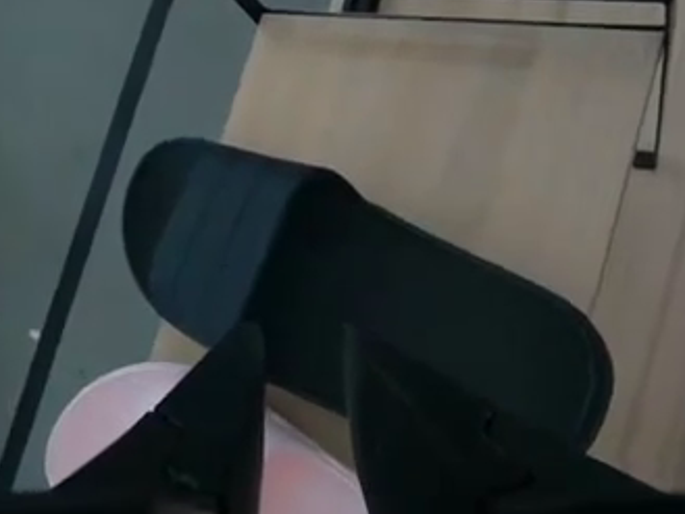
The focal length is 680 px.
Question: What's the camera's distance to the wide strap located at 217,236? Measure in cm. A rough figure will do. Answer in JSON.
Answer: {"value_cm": 30}

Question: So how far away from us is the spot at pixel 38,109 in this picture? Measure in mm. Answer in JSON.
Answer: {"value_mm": 1808}

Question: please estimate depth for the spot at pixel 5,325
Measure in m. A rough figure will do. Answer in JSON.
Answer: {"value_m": 1.68}

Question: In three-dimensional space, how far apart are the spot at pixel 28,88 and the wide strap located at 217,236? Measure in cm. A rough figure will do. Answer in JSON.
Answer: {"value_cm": 183}

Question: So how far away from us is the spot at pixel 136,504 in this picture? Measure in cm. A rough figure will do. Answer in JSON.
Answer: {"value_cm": 3}

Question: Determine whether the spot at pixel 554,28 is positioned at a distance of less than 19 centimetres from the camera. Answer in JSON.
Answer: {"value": false}

